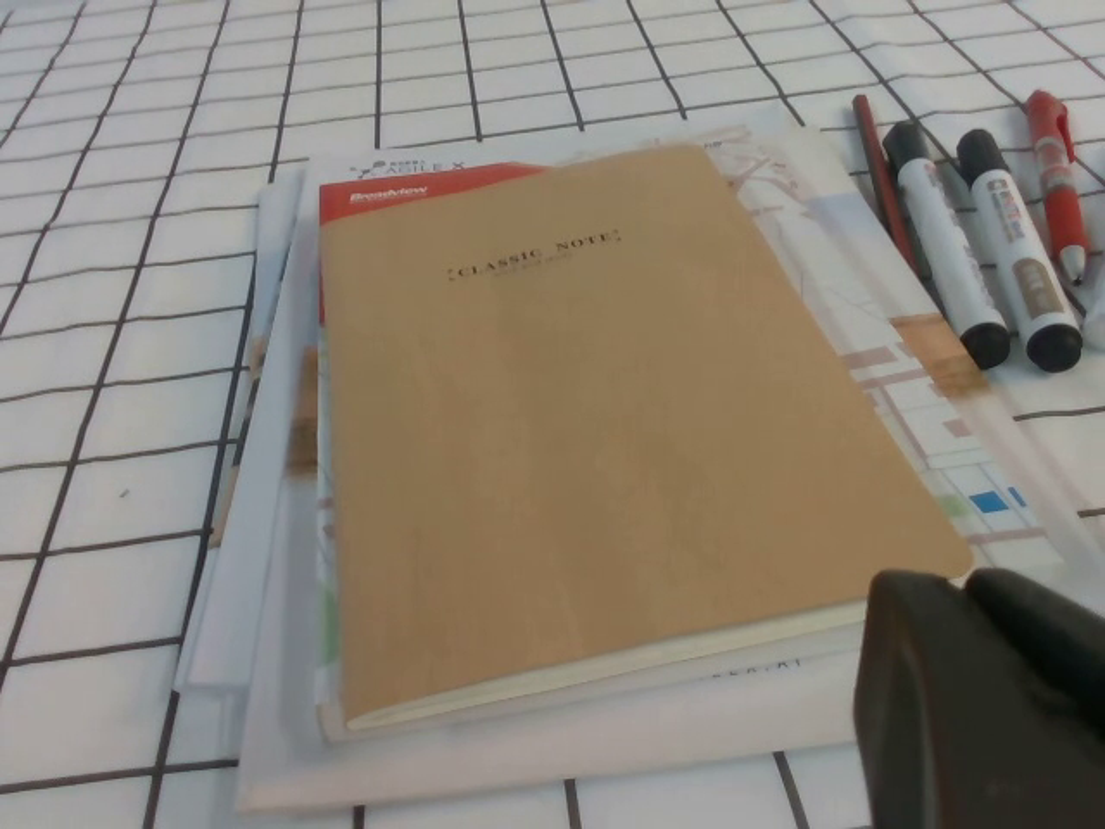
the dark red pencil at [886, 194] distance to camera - 40.4 cm
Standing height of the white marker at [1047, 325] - 1.6 cm
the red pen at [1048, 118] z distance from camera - 43.3 cm
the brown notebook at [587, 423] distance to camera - 27.7 cm
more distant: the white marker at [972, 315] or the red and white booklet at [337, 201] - the red and white booklet
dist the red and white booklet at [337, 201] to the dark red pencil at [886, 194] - 20.9 cm
